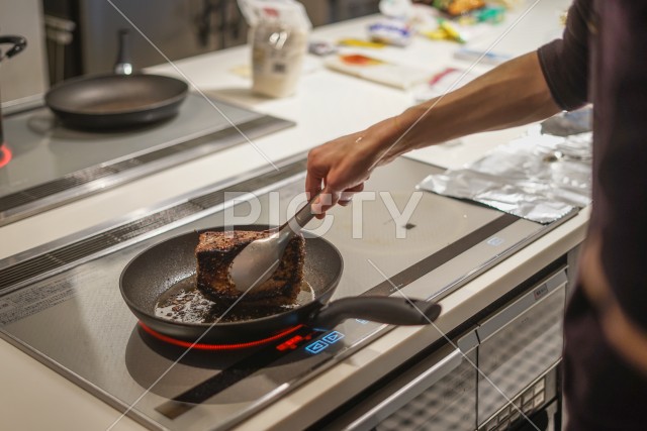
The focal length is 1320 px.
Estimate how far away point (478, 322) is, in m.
1.745
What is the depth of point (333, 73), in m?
2.504
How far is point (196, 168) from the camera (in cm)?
203.6
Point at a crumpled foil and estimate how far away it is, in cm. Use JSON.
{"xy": [525, 178], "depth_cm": 198.1}
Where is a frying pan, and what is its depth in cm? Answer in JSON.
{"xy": [307, 310], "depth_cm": 152.9}
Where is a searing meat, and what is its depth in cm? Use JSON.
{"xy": [221, 262], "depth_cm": 159.3}
